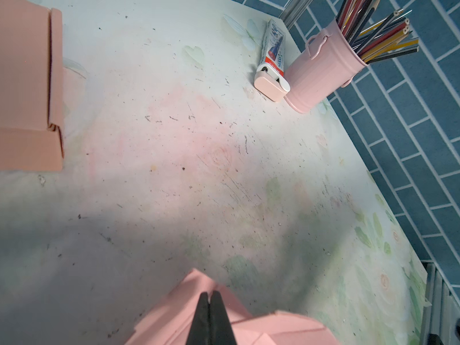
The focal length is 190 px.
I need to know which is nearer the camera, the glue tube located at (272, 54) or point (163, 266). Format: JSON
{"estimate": "point (163, 266)"}

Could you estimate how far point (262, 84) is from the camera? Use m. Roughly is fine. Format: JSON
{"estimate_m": 0.36}

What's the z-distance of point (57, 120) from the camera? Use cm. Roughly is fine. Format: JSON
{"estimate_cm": 11}

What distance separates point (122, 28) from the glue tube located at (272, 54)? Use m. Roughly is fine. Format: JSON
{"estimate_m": 0.30}

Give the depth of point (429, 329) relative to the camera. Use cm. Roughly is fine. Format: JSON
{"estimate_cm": 40}

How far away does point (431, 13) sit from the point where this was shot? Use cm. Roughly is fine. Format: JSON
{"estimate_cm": 48}

